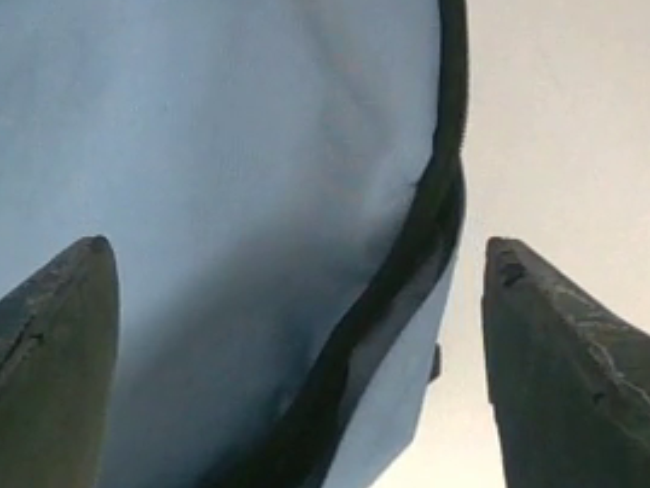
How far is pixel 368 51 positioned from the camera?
32.5cm

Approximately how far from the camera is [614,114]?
0.44m

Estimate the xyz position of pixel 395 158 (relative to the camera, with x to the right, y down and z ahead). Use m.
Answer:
(0.023, -0.029, 0.342)

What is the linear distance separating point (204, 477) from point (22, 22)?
0.17 metres

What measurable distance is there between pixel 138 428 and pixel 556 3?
238 millimetres

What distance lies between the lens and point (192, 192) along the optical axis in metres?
0.33

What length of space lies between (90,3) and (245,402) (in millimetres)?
154

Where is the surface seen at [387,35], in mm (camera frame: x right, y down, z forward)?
(20, -67, 325)

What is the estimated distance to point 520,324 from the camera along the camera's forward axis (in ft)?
0.40

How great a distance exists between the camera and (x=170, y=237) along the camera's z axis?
332 millimetres

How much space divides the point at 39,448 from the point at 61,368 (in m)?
0.01

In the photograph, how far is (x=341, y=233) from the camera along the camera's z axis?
0.35 metres

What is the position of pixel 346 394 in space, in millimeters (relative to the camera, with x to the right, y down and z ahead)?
(7, 47, 339)

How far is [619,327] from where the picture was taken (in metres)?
0.11

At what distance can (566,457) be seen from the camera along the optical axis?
10.2cm

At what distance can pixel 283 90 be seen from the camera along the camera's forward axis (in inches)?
12.78
